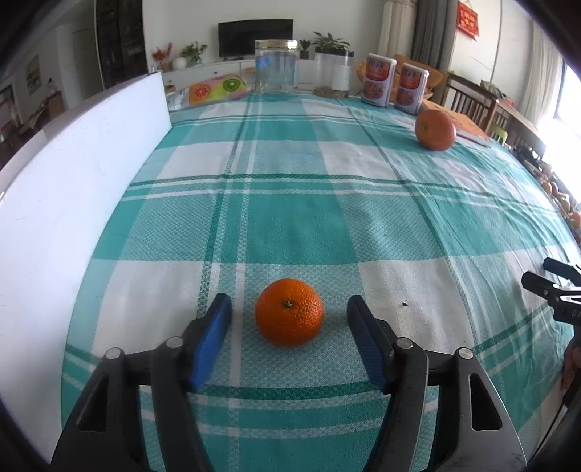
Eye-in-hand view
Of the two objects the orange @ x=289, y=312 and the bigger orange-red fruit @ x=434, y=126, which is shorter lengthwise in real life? The orange
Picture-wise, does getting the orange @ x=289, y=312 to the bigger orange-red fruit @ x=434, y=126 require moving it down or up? Up
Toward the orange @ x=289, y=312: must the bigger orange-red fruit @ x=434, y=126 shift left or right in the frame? Left
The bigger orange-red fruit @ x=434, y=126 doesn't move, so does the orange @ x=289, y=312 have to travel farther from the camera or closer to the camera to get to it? Farther
